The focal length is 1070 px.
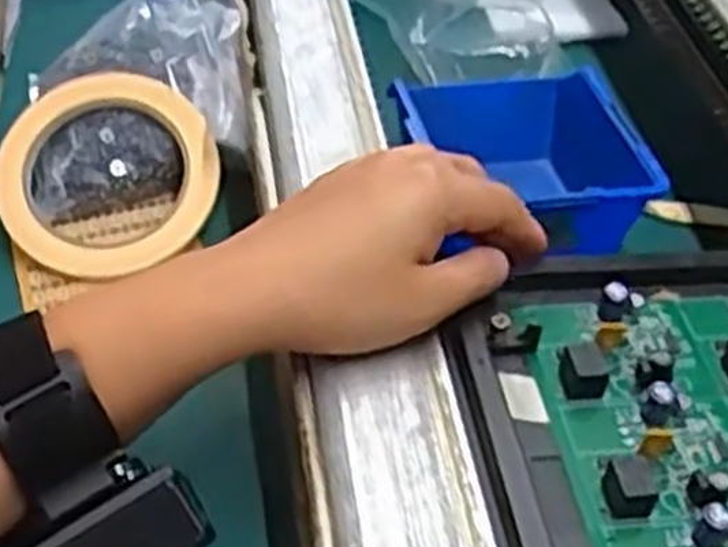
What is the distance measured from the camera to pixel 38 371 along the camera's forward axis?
0.341 meters

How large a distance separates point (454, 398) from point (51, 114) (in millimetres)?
261

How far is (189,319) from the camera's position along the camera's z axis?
350mm

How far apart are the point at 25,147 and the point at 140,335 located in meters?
0.195

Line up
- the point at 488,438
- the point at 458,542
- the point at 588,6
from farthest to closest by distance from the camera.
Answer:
the point at 588,6, the point at 488,438, the point at 458,542

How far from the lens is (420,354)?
392mm

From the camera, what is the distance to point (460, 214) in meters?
0.377

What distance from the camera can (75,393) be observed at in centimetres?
33.6

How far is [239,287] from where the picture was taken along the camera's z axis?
0.355m

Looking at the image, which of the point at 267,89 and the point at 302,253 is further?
the point at 267,89

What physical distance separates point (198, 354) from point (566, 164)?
1.293 ft

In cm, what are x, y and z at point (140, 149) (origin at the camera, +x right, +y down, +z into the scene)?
(-11.2, -6.2, 52.6)

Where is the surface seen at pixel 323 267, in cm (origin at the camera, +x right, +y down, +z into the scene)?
(-1.4, -0.2, 35.8)

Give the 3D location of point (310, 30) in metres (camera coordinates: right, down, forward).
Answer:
(-0.027, -0.122, 0.540)

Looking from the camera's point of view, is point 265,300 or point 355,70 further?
point 355,70

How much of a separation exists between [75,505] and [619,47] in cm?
56.3

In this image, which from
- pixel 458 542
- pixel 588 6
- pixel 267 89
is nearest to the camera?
pixel 458 542

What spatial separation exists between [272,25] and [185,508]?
27.6 centimetres

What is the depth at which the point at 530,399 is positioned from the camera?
39.2cm

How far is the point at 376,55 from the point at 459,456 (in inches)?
17.18

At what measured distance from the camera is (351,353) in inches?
14.76

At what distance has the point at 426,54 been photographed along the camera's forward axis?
73.3 centimetres
